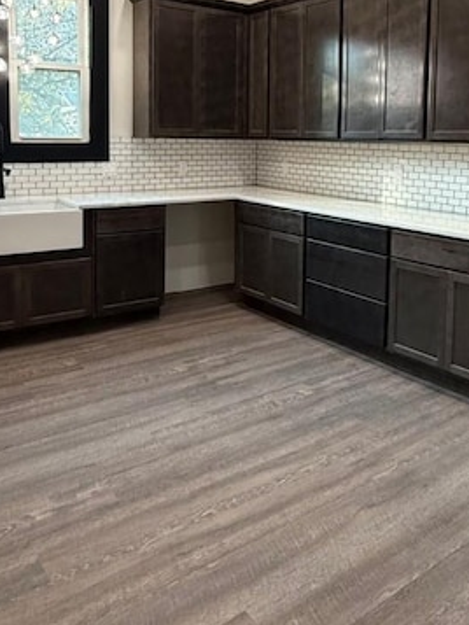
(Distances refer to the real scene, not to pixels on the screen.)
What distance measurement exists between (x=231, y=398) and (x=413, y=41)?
2.50 meters

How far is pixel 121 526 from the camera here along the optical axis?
2535 millimetres

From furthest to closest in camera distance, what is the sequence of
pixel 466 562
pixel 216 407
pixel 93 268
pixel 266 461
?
pixel 93 268 → pixel 216 407 → pixel 266 461 → pixel 466 562

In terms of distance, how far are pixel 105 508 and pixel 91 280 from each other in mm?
2229

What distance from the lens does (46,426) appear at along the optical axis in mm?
3321

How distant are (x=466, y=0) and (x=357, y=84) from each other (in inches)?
41.2

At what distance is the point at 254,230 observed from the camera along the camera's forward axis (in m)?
4.93

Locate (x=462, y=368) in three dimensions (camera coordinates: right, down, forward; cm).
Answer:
(130, 29, 337)

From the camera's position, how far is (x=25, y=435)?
3.24 metres

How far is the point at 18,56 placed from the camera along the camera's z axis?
439cm

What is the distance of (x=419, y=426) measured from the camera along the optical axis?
3.18 meters

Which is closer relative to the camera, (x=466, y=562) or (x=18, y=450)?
(x=466, y=562)

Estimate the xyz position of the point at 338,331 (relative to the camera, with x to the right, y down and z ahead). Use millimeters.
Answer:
(748, 96, 4242)

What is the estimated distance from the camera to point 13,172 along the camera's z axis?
4.62 m

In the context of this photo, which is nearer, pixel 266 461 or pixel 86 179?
pixel 266 461

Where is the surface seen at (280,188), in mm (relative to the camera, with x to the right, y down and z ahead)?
(462, -1227, 5626)

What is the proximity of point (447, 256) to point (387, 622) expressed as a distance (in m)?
1.95

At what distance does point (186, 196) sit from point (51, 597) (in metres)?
3.31

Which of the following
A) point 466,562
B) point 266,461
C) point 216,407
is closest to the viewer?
point 466,562

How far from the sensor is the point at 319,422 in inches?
128

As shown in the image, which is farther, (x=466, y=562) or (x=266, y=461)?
(x=266, y=461)

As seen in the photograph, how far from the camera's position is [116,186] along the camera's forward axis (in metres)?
5.12

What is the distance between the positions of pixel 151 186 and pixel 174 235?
0.49 meters
